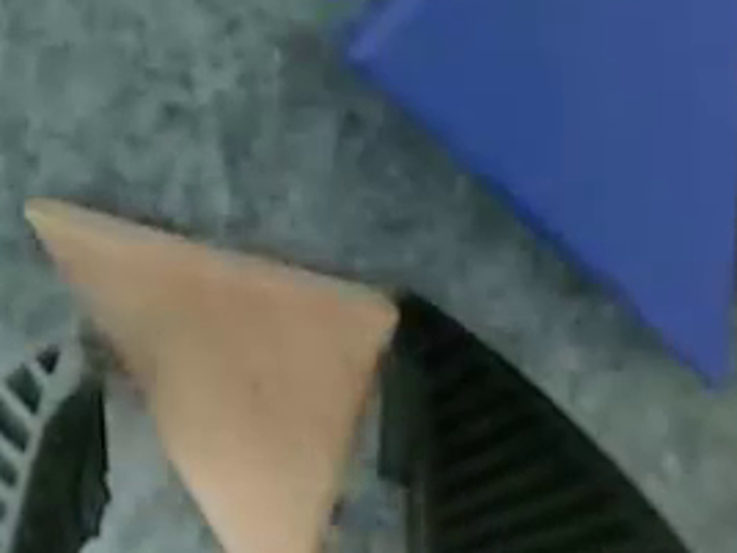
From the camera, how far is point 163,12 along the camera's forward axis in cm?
11.1

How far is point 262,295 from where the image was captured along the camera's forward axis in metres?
0.12

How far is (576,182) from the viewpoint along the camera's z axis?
0.12 metres

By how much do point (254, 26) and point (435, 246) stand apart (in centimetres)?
2.8

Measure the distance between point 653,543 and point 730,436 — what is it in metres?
0.04

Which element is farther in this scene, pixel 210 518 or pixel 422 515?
pixel 210 518

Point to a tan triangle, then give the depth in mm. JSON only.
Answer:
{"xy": [251, 411], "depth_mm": 121}

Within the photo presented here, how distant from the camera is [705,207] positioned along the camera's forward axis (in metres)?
0.12

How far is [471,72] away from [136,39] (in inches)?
1.20

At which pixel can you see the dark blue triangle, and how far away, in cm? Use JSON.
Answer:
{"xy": [617, 31], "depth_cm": 11.0}

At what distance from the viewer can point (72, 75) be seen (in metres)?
0.11

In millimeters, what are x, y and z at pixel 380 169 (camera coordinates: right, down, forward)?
(1, -10, 120)

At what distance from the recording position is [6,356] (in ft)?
0.40

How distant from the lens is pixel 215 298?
11.8 centimetres

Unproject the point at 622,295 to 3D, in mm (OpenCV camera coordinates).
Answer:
(23, 2, 121)

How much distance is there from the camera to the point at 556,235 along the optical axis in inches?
4.60

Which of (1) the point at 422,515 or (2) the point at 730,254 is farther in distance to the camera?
(2) the point at 730,254

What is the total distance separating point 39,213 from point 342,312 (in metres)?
0.03
